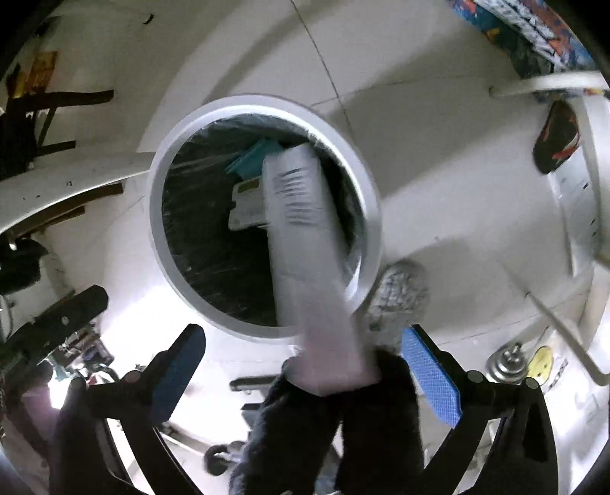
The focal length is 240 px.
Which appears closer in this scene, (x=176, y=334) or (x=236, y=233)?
(x=236, y=233)

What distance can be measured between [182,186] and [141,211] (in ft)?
1.503

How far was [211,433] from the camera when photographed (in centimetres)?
115.9

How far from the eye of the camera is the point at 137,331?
2.733ft

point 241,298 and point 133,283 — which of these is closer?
point 241,298

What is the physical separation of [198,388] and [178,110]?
1053 millimetres

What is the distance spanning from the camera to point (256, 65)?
338 mm

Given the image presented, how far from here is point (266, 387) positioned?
2.162ft

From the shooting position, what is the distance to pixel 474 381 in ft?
0.204

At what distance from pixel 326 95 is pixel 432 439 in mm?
1215

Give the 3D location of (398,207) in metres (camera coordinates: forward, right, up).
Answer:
(0.395, 0.172, 0.097)

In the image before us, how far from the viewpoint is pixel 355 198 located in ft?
0.565

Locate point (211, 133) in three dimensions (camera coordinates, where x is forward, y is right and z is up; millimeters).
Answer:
(190, -89, 123)

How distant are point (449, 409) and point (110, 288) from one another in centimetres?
116.0

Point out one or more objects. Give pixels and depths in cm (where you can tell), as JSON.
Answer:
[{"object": "grey slipper", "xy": [400, 297], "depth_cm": 40.1}, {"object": "carton", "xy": [305, 244]}]

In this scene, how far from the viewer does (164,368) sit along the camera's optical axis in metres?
0.072

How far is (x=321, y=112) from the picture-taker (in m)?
0.358

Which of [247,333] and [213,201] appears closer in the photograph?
[247,333]
